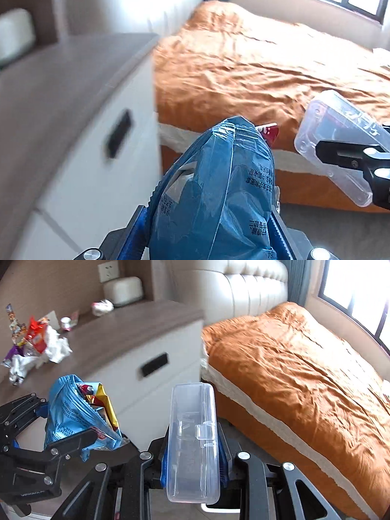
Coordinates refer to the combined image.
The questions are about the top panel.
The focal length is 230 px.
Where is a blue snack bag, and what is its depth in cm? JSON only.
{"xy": [215, 224], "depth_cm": 8.7}
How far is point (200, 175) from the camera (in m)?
0.097
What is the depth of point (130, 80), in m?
0.294
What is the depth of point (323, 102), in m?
0.146
